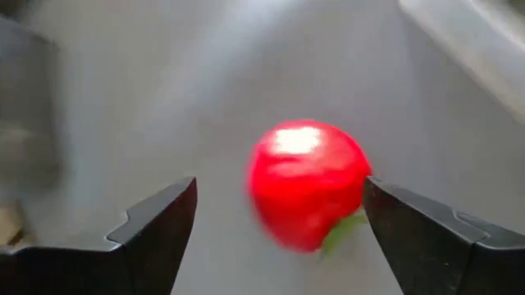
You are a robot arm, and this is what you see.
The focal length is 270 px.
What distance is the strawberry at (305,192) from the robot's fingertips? about 20 millimeters
